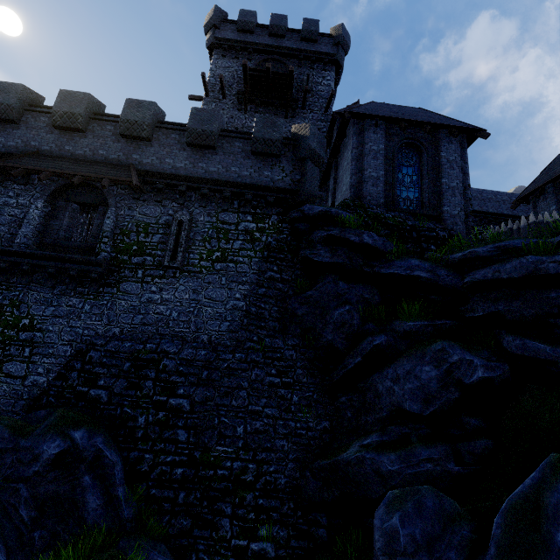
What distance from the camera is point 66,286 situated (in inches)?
444

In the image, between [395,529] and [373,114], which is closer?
[395,529]

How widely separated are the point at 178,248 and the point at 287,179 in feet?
19.0

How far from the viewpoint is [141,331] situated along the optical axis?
36.9ft

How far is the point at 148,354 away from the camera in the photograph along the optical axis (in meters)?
10.7

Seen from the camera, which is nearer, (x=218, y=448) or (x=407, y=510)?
(x=407, y=510)

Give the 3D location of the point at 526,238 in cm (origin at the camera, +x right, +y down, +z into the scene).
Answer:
(784, -132, 891)

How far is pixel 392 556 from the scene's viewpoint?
4.36 m

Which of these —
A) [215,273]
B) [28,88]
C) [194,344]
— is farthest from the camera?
[28,88]

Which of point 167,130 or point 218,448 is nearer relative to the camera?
point 218,448

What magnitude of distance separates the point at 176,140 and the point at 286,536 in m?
16.0

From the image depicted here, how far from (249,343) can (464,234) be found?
35.5ft

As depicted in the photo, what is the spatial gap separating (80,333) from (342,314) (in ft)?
33.8

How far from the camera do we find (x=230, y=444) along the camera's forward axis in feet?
32.1

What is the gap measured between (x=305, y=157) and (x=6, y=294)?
1384cm

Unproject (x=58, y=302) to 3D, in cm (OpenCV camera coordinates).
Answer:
(-899, 90, 1134)

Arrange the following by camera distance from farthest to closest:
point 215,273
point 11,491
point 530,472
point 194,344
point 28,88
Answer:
point 28,88
point 215,273
point 194,344
point 11,491
point 530,472

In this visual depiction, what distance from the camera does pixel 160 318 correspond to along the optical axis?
11.4 metres

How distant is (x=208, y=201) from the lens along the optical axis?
1283 cm

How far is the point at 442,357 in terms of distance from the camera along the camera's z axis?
7668 millimetres

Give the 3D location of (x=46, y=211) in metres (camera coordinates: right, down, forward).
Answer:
(-10.42, -3.07, 12.52)

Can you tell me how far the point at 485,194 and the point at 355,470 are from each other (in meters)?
30.3

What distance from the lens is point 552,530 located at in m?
3.83
